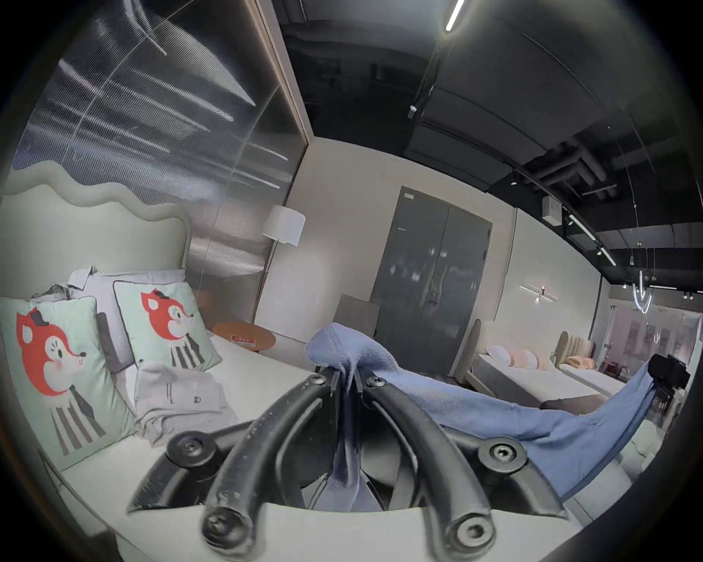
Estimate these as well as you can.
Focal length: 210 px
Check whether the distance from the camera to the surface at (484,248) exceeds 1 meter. yep
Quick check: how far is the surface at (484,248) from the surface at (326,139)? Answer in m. 2.70
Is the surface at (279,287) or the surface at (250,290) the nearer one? surface at (250,290)
